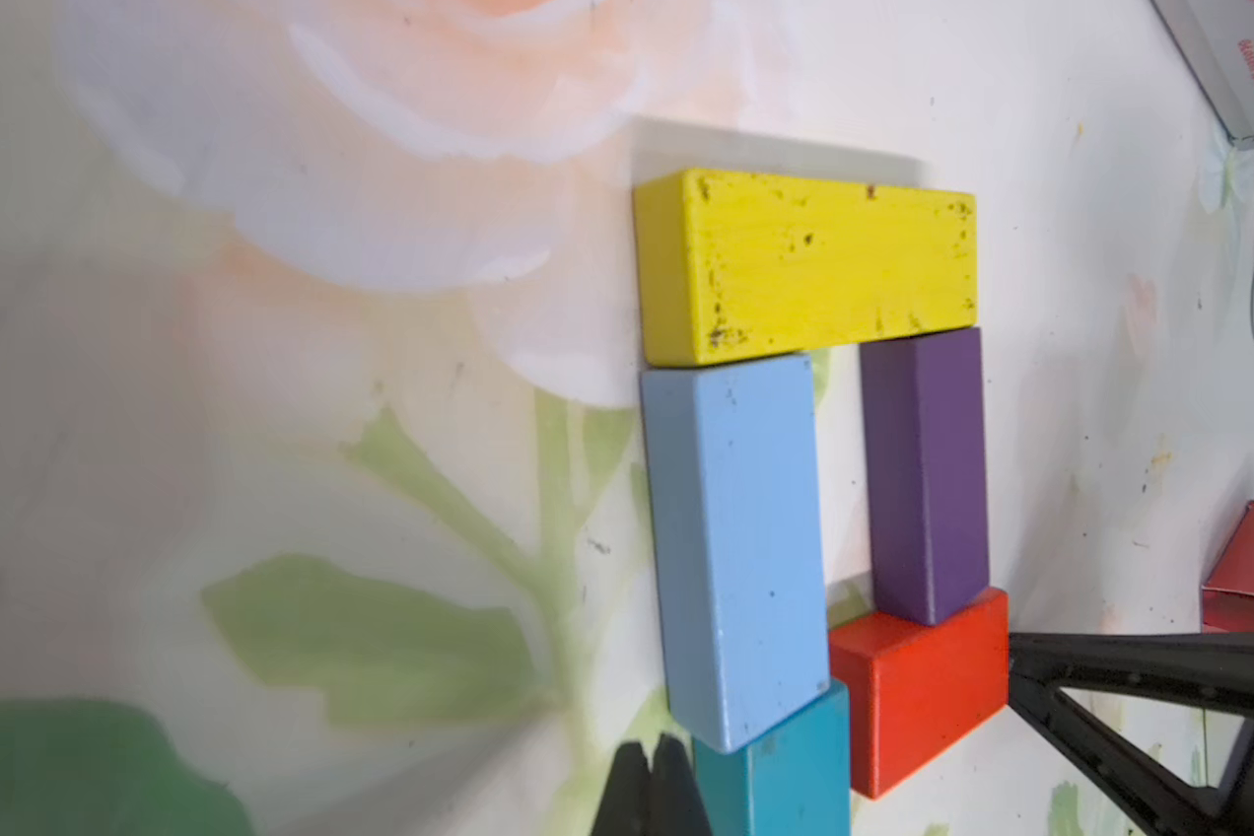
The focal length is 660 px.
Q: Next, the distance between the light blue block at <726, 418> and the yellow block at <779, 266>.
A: Estimated: 27 mm.
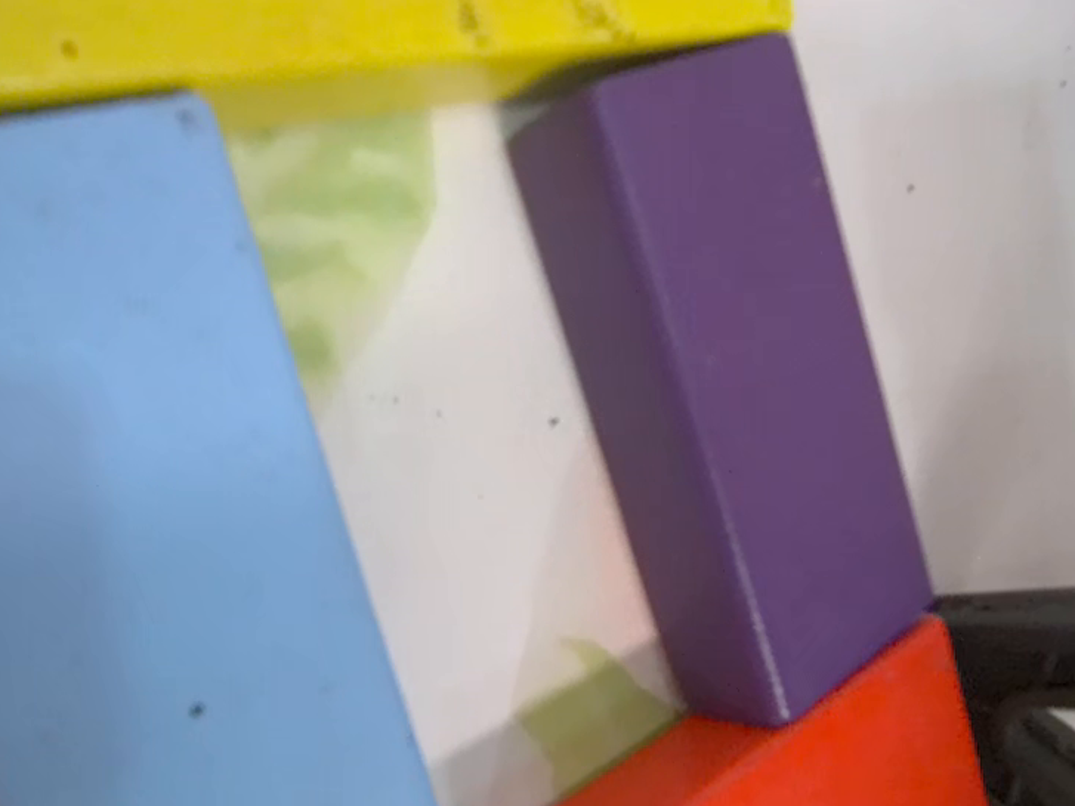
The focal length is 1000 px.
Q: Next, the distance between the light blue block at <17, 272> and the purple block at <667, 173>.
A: Estimated: 57 mm.
